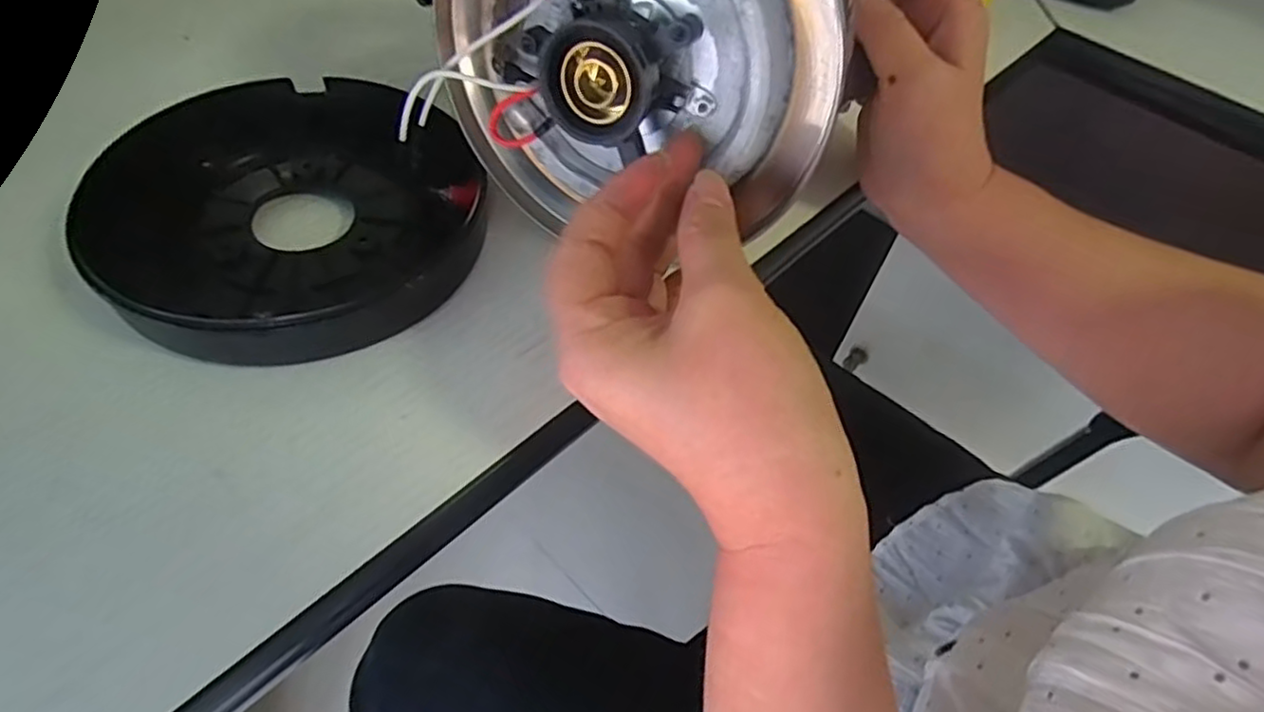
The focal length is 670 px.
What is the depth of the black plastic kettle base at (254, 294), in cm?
26.0
